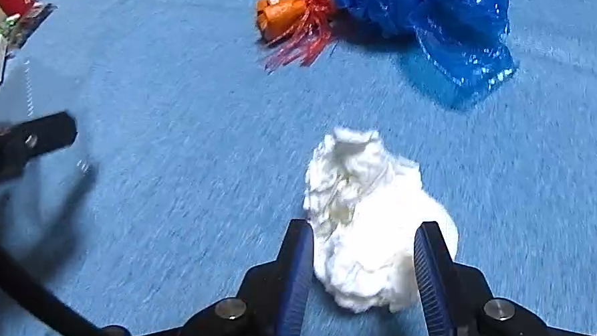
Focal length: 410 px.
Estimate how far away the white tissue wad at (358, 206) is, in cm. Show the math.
Actual span ≈ 6.6 cm
Endpoints: (319, 143), (417, 300)
Apparent span = √((417 − 319)² + (300 − 143)²) = 185 px
Distance = focal length × actual span ÷ apparent span = 410 × 6.6 ÷ 185 = 14.6 cm
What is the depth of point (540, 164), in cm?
17.8
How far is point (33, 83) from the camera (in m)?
0.29
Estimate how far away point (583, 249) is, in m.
0.15
